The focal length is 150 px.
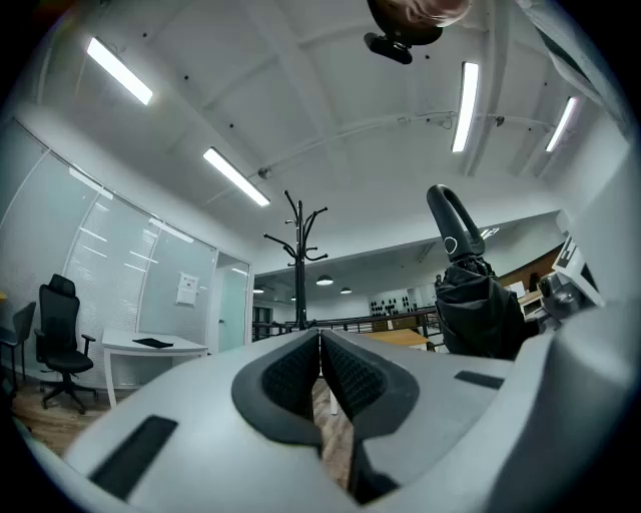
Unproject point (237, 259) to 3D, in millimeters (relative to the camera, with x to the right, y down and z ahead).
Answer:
(-1906, 57, 3248)

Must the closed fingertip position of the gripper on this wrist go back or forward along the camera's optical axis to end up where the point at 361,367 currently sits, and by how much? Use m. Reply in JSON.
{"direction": "back", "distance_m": 0.044}

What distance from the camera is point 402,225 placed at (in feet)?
9.177

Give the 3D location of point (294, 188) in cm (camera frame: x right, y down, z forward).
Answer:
(-53.3, -141.8, 299.1)

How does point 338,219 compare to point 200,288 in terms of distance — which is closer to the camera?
point 200,288

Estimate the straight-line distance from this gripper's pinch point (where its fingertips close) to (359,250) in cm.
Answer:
291.9

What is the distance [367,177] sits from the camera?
2.882 meters

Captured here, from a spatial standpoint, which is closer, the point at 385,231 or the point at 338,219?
the point at 385,231

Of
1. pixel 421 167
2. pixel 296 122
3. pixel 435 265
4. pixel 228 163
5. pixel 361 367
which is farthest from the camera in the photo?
pixel 435 265

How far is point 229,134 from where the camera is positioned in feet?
6.061

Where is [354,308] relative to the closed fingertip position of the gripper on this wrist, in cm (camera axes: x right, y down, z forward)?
(114.2, 171.6, 486.1)

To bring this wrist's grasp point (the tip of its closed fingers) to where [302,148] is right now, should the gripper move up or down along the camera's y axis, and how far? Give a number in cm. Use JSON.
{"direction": "up", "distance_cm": 196.5}

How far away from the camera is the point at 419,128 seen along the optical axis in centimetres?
195.5

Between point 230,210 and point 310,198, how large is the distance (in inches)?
70.02

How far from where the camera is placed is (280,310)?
534.4cm

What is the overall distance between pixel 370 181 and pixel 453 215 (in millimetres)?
3335

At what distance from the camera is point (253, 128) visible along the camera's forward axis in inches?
74.22

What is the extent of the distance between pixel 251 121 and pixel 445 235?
114.22 inches

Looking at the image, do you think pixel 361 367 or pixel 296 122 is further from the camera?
pixel 296 122

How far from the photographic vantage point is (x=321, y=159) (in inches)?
99.92

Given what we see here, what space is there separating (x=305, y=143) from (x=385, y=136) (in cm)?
141.6

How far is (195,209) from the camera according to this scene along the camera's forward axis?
7.818 feet

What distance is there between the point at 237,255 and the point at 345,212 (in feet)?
8.681

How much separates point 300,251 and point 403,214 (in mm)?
2892

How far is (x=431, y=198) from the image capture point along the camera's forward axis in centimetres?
18.0

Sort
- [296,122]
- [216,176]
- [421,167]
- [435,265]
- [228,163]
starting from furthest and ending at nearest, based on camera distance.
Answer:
1. [435,265]
2. [421,167]
3. [216,176]
4. [296,122]
5. [228,163]

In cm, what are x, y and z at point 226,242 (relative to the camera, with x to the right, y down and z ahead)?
(-207.8, -30.2, 305.2)
